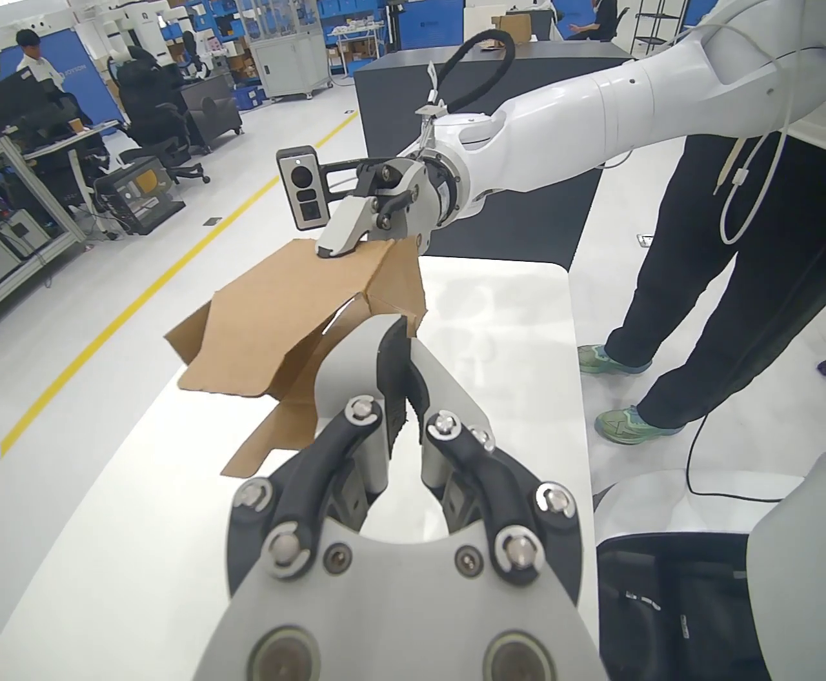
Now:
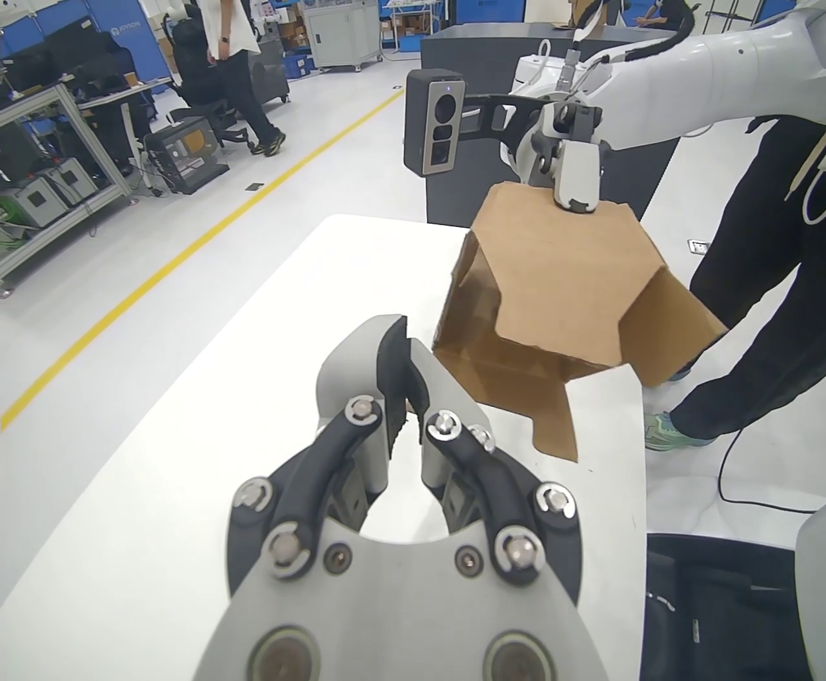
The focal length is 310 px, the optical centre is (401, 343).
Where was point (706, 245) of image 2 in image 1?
[650, 239]
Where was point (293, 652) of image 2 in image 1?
on the gripper
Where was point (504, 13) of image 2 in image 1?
[445, 33]
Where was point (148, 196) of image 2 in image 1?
[103, 240]
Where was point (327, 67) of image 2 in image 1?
[278, 96]
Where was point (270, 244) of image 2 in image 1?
[232, 278]
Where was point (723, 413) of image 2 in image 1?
[686, 401]
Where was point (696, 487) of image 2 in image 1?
[666, 481]
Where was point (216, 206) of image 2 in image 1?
[174, 244]
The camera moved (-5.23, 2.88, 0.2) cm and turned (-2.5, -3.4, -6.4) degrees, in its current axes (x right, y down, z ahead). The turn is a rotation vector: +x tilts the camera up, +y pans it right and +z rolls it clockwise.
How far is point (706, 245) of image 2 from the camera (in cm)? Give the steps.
In image 1: (650, 239)
Lens distortion: too large to triangulate
Depth: about 154.2 cm
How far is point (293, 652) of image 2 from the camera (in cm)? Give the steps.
In image 1: it moves with the camera, so can't triangulate
Depth: about 4.6 cm
